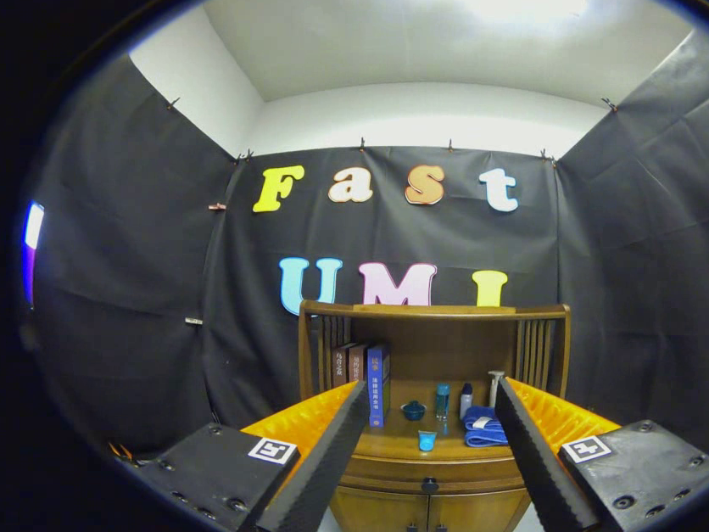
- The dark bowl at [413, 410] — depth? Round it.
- 0.68 m
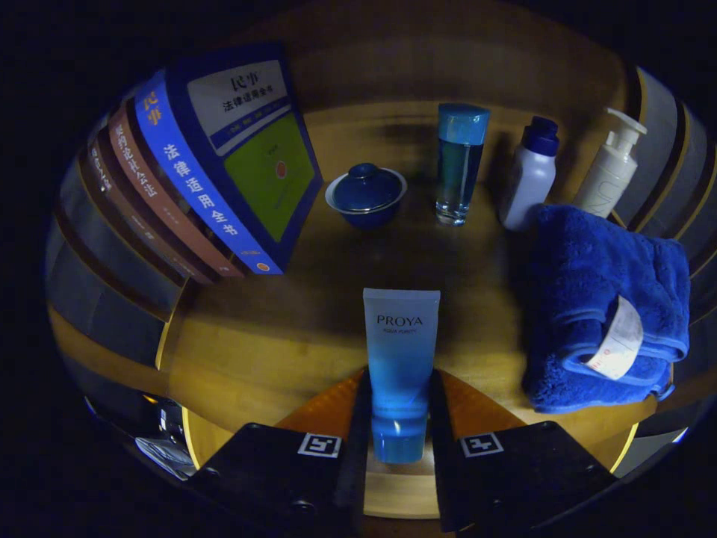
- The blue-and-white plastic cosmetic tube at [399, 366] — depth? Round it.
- 0.11 m
